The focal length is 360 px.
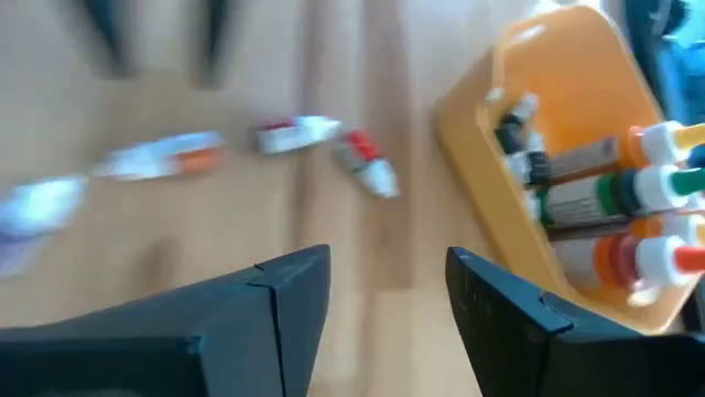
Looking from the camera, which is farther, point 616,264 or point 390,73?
point 390,73

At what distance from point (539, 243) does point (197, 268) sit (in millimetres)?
197

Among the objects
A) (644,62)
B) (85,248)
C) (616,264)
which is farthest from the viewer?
(644,62)

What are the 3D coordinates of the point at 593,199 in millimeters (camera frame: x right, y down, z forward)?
(157, 0, 237)

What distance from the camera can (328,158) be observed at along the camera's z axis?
0.732 feet

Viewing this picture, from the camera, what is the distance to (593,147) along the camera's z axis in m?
0.257

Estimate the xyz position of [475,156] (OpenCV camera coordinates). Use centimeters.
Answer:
(7.6, -2.8, 23.3)

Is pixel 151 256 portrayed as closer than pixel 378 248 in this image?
Yes

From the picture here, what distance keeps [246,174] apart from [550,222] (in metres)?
0.221

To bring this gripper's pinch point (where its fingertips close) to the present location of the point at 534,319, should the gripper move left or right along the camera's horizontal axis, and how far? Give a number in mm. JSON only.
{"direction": "right", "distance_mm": 21}

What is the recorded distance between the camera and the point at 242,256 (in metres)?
0.190

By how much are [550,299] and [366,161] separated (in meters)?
0.158

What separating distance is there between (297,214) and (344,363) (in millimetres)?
89

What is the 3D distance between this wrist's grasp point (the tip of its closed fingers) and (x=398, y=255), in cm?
12.5

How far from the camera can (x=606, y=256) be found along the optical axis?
215mm

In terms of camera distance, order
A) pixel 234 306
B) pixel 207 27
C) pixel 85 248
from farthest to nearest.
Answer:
pixel 85 248 → pixel 207 27 → pixel 234 306

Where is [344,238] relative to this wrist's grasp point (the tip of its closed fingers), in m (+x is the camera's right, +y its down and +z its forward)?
(-0.020, 0.005, 0.108)

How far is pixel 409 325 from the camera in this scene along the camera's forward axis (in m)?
0.226

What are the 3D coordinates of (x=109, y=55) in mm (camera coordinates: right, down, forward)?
(-101, -58, 142)

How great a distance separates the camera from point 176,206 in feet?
0.591

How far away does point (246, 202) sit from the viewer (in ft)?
0.643

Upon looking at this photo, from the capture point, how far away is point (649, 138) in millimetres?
228

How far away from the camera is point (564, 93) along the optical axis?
290 mm

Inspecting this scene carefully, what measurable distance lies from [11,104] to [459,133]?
23.6 cm

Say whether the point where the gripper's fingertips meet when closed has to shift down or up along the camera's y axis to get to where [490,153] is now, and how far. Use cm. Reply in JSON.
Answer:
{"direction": "up", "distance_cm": 4.7}

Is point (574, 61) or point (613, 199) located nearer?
point (613, 199)

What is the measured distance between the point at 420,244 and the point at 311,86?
0.126 metres
